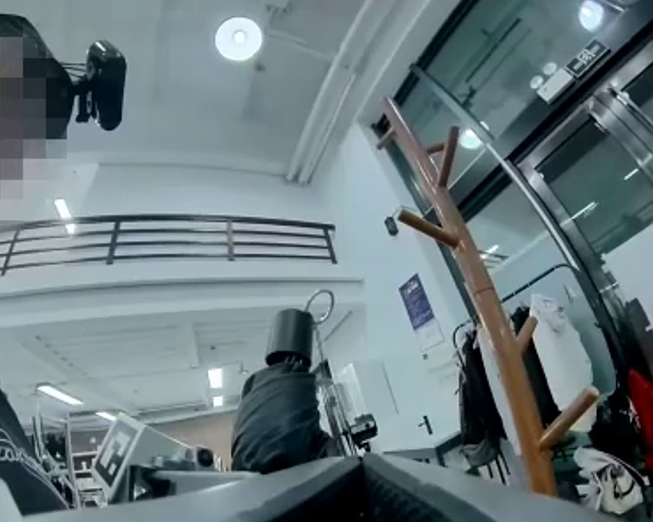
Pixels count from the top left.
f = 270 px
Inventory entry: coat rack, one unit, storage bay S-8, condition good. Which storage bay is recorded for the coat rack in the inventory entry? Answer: Storage bay S-8
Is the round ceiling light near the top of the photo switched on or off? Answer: Switched on
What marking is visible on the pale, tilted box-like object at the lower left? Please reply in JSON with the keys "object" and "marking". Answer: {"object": "pale tilted box-like object", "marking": "black-and-white square pattern"}
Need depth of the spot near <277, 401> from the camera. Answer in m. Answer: 0.17 metres or so.
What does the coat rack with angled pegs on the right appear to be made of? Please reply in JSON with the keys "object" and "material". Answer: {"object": "coat rack", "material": "wood"}
